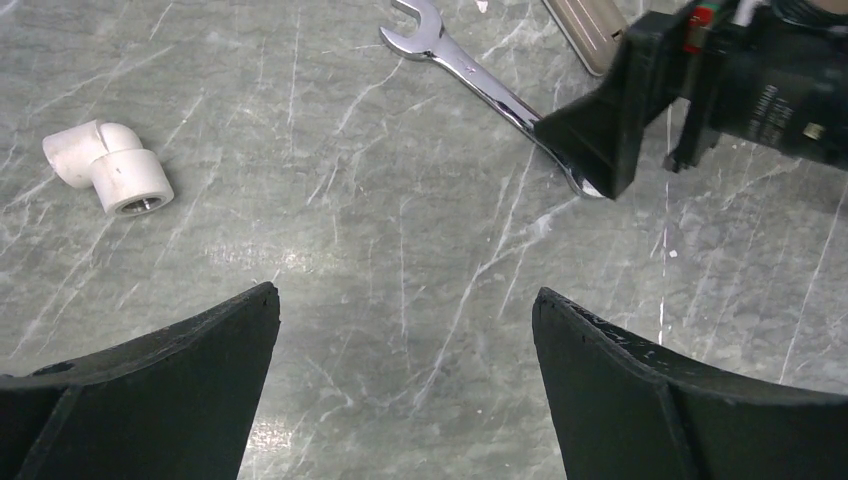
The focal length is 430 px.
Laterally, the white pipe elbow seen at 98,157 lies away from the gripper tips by 18.3 centimetres left.
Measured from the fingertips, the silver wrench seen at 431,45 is 24.3 centimetres away.
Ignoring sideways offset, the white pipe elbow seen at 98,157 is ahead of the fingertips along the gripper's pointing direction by 11.2 centimetres.
